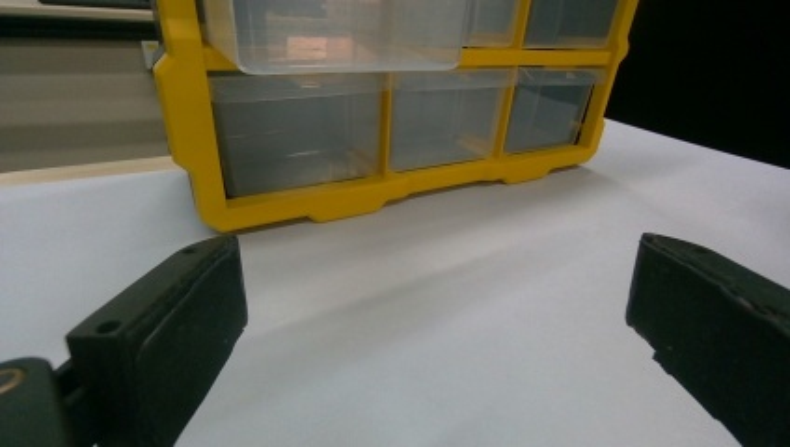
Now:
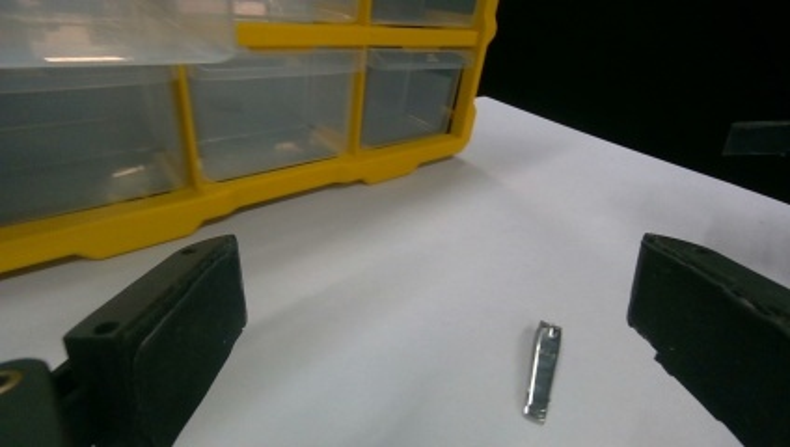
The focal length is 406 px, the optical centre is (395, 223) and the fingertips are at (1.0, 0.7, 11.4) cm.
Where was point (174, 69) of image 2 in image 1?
[386, 82]
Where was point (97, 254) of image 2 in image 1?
[319, 218]
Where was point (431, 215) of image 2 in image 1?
[567, 209]
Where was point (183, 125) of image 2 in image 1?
[381, 126]
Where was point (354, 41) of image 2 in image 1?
[508, 62]
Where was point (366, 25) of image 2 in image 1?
[518, 48]
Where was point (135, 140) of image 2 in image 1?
[331, 142]
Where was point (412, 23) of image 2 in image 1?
[555, 46]
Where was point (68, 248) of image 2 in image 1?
[303, 211]
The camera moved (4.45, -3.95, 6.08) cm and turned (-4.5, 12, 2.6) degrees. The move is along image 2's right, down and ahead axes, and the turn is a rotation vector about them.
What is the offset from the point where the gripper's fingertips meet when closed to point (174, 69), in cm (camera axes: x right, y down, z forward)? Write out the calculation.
Same point in image 1: (386, 82)
Lens distortion: small
With the camera's turn undone = (386, 82) rotated by (4.5, -12, -2.6) degrees = (290, 43)
Parallax in x = 290 − 174 = 116 px
Pixels from centre = 290 − 395 = -105 px
Depth = (focal length × move right − pixels from centre × move ahead) / parallax = (406 × 4.45 − (-105) × 6.08) / 116 = (1806.7 − (-638.4)) / 116 = 2445.1 / 116 = 21.1 cm
Right of the camera = (x − centre x) × depth / focal length = (174 − 395) × 21.1 / 406 = -11.5 cm
Down from the camera = (y − centre y) × depth / focal length = (69 − 223) × 21.1 / 406 = -8.0 cm
Offset = (right, down, depth) − fingertips = (-11.5, -8.0, 21.1) − (1.0, 0.7, 11.4) = (-12.5, -8.7, 9.7) cm
Between the fingers? no
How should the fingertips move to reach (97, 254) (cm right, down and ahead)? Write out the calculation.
Same point in image 1: (319, 218)
Lens distortion: small
With the camera's turn undone = (319, 218) rotated by (4.5, -12, -2.6) degrees = (225, 190)
Parallax in x = 225 − 97 = 128 px
Pixels from centre = 225 − 395 = -170 px
Depth = (focal length × move right − pixels from centre × move ahead) / parallax = (406 × 4.45 − (-170) × 6.08) / 128 = (1806.7 − (-1033.6)) / 128 = 2840.3 / 128 = 22.2 cm
Right of the camera ≈ -16.5 cm
Down from the camera ≈ 1.7 cm
Offset = (right, down, depth) − fingertips = (-16.5, 1.7, 22.2) − (1.0, 0.7, 11.4) = (-17.5, 1.0, 10.8) cm
Between the fingers? no
